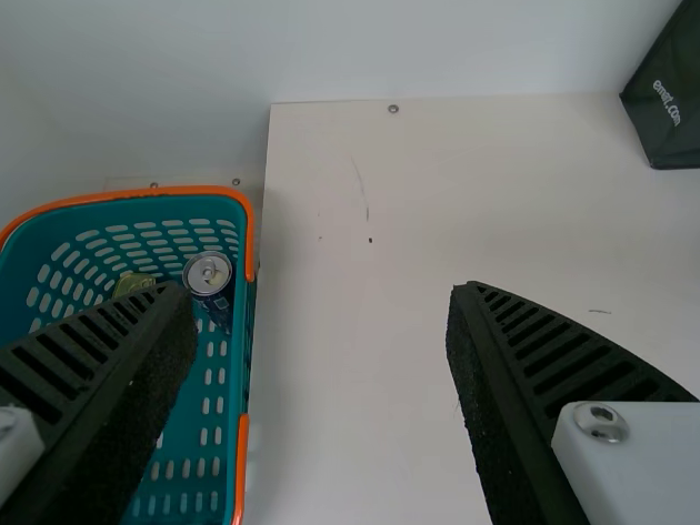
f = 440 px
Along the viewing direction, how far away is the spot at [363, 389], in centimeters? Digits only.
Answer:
43.1
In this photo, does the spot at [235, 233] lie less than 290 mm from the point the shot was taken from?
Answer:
no
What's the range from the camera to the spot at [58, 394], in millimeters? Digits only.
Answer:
76
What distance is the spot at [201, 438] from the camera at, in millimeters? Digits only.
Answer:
515
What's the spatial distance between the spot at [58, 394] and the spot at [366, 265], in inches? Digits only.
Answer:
16.5
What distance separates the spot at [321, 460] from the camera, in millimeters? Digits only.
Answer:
404
